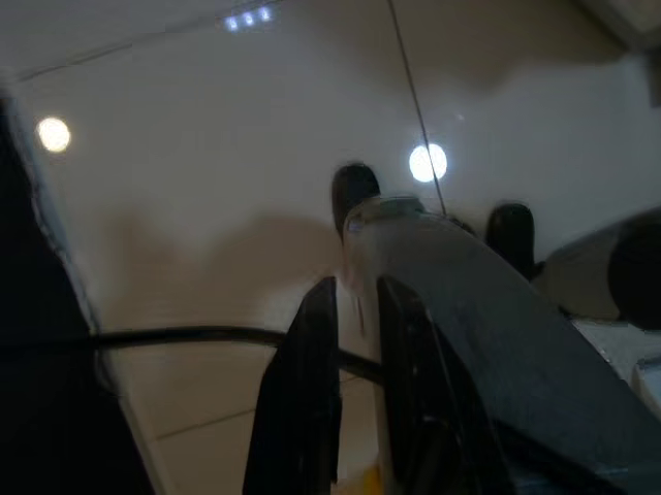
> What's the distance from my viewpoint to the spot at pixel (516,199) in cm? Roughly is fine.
61 centimetres
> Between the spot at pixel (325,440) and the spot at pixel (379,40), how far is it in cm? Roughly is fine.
60 centimetres
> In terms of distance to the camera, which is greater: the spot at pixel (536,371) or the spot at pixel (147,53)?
the spot at pixel (147,53)
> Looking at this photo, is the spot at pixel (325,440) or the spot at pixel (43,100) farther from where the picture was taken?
the spot at pixel (43,100)
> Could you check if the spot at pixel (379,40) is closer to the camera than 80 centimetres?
yes
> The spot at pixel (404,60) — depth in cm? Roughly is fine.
58 centimetres
